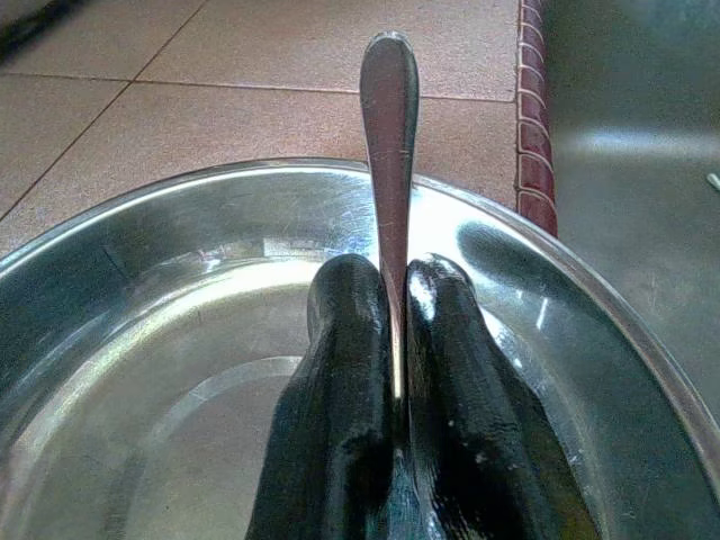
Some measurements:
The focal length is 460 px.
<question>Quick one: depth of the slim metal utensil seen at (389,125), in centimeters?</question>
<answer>11.2 centimeters.</answer>
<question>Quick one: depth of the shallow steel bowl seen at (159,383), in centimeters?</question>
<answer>12.8 centimeters.</answer>
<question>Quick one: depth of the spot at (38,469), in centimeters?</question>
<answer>11.6 centimeters.</answer>
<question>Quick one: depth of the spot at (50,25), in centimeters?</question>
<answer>27.1 centimeters.</answer>
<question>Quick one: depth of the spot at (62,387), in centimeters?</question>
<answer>12.2 centimeters.</answer>
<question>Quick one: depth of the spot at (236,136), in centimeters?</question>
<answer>19.8 centimeters.</answer>
